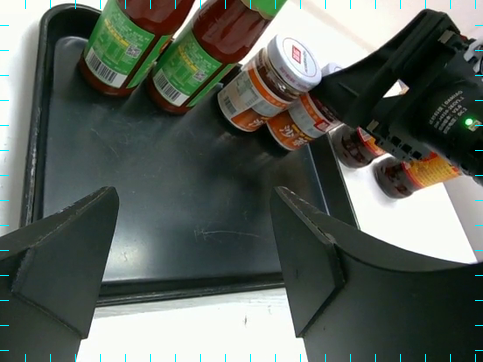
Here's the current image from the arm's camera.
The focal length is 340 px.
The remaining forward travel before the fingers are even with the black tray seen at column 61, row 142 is 8 centimetres.
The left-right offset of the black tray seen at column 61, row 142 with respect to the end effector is 10 centimetres to the left.
